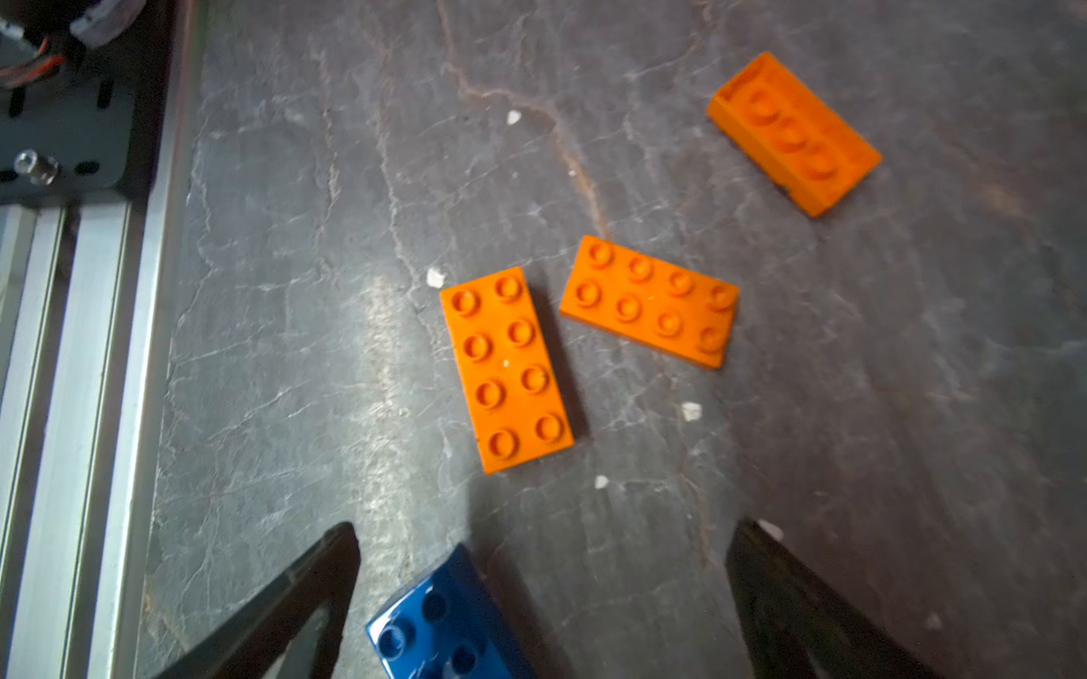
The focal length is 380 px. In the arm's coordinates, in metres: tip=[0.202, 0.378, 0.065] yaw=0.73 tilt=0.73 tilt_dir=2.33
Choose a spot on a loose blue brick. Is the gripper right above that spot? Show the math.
Loose blue brick: at (448, 623)
Spot straight below the gripper: (535, 509)
Offset right in the picture ≈ -0.027 m
Offset up in the picture ≈ -0.027 m
Picture right, in the arm's axes = (cos(yaw), sin(yaw)) = (cos(0.73), sin(0.73)) = (0.745, 0.667)
Picture up, in the arm's axes = (-sin(yaw), cos(yaw)) = (-0.667, 0.745)
Move = offset right * picture right + offset up * picture up = -0.027 * (0.745, 0.667) + (-0.027) * (-0.667, 0.745) = (-0.002, -0.038) m
Target = tip + move = (0.202, 0.378) + (-0.002, -0.038) = (0.200, 0.340) m
Length of the move = sqrt((-0.002)^2 + (-0.038)^2) = 0.038 m
Lined up (within 0.02 m)? 0.038 >= 0.02, so no
